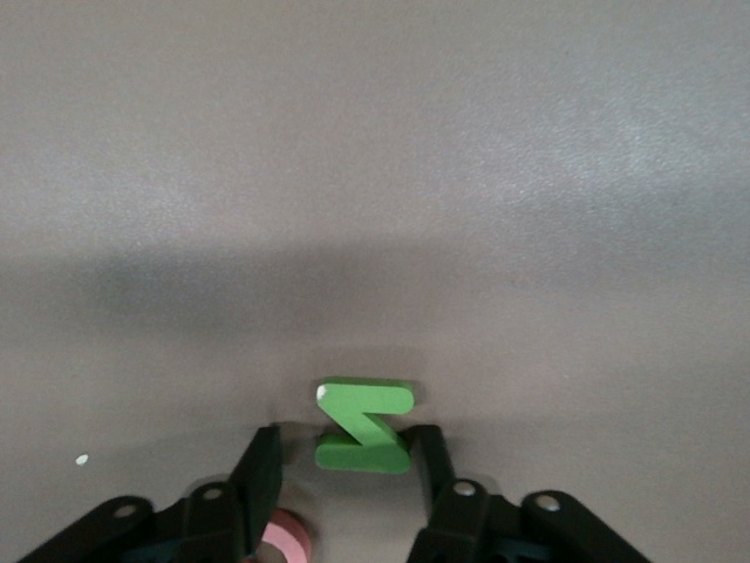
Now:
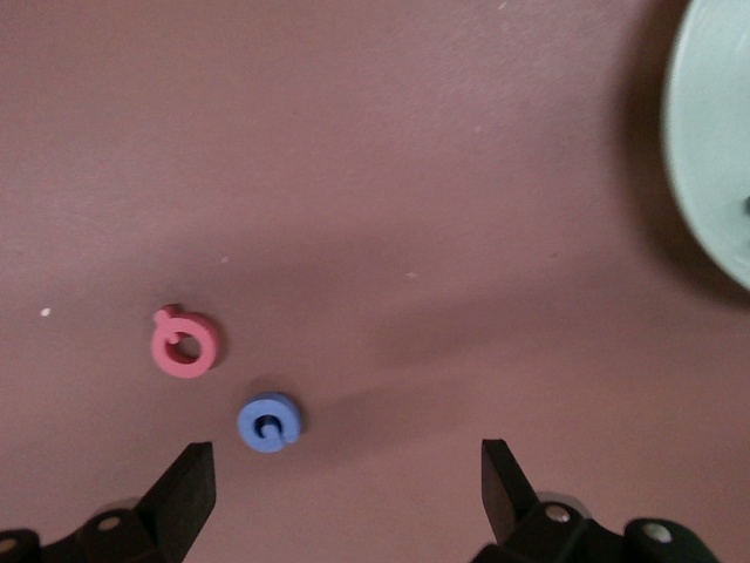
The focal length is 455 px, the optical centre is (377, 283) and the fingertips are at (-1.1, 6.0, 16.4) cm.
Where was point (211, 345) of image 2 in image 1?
[301, 561]
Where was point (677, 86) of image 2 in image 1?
out of view
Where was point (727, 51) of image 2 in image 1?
out of view
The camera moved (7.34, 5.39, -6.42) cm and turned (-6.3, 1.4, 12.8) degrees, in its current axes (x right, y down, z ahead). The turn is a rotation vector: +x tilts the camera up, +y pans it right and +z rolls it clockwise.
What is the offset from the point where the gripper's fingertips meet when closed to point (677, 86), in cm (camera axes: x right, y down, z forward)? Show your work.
Match in image 1: out of view, so can't triangulate
Estimated depth ≈ 18.1 cm
Right of the camera ≈ 12.1 cm
Down from the camera ≈ -7.9 cm
From the fingertips = (right, down, depth) − fingertips = (12.1, -7.9, 18.1) − (-1.1, 6.0, 16.4) = (13.2, -13.9, 1.7) cm
Between the fingers? no
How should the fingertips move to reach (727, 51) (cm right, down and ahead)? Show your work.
Match in image 1: out of view, so can't triangulate
Estimated depth ≈ 19.5 cm
Right of the camera ≈ 15.1 cm
Down from the camera ≈ -10.1 cm
From the fingertips = (right, down, depth) − fingertips = (15.1, -10.1, 19.5) − (-1.1, 6.0, 16.4) = (16.2, -16.1, 3.1) cm
Between the fingers? no
